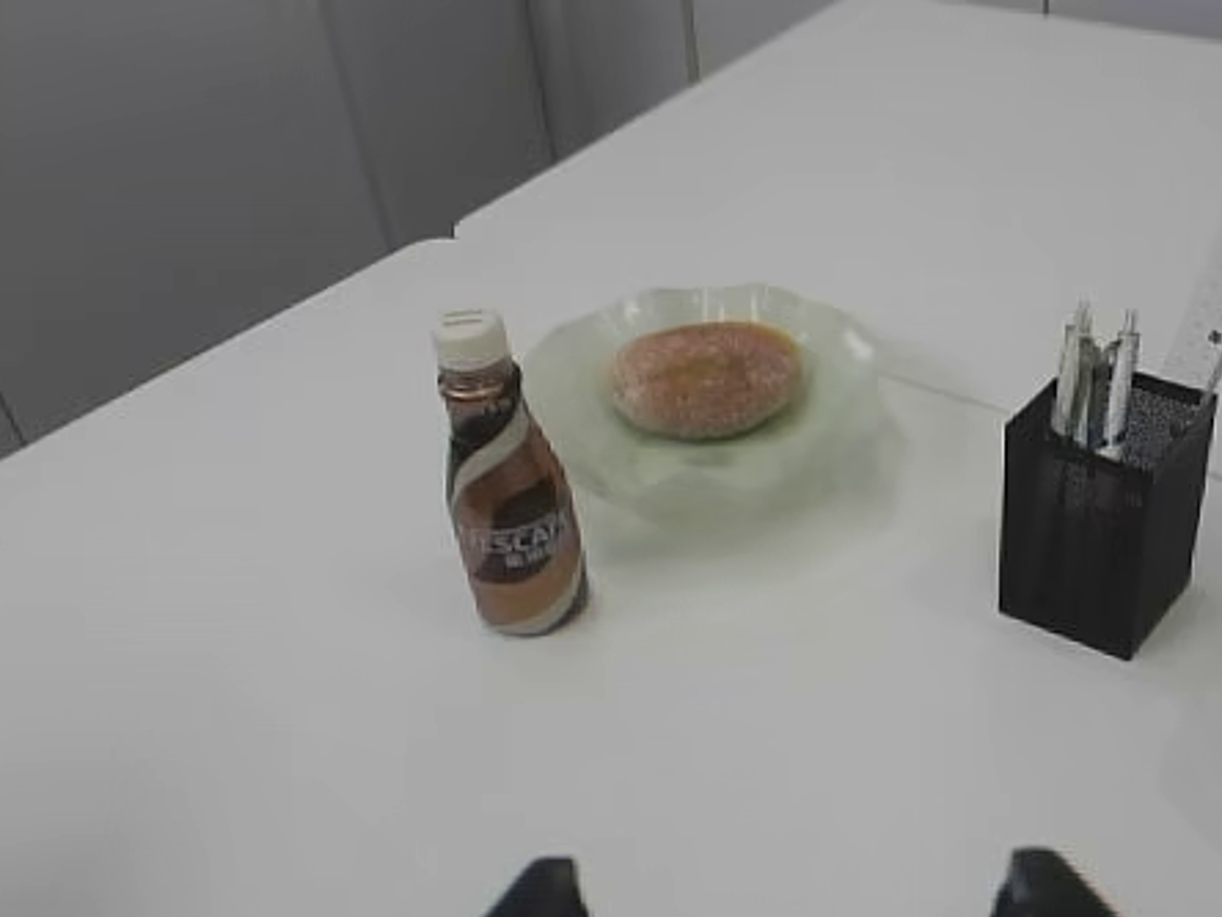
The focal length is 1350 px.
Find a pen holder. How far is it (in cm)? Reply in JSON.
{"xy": [1099, 530], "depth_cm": 61.3}
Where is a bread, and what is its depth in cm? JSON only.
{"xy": [689, 384], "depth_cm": 78.6}
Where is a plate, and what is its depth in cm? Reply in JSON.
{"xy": [670, 480], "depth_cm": 76.8}
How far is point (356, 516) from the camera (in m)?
0.789
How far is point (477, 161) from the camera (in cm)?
165.6
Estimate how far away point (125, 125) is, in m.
1.211
